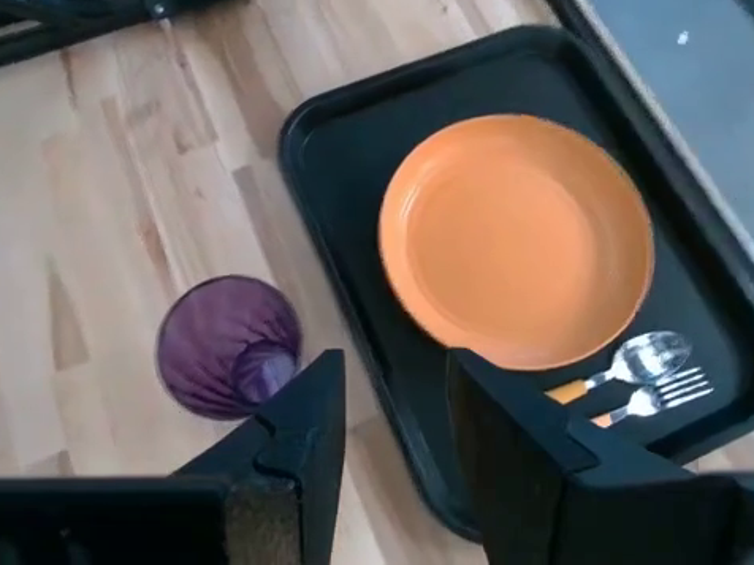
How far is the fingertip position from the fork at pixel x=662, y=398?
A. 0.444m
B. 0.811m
A.
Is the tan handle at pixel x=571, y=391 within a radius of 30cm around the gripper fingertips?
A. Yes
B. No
B.
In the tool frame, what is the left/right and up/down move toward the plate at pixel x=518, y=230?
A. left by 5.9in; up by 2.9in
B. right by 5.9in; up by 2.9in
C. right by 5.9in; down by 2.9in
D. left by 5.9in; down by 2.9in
C.
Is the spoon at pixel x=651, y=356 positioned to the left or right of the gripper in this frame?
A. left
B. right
B.
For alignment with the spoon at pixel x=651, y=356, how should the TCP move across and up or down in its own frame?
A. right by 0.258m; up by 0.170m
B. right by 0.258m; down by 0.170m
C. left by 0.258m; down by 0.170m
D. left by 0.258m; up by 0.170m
B.
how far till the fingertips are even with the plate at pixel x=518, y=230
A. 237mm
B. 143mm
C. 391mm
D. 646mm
C.
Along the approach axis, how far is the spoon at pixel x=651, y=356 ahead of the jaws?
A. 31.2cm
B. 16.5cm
A.
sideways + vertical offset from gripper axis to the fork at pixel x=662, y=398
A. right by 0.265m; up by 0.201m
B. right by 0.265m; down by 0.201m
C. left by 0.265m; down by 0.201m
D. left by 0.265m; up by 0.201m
B.
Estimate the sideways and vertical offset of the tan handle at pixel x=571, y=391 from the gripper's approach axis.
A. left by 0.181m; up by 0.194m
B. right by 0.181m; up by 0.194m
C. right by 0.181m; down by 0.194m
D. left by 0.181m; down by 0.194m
C.
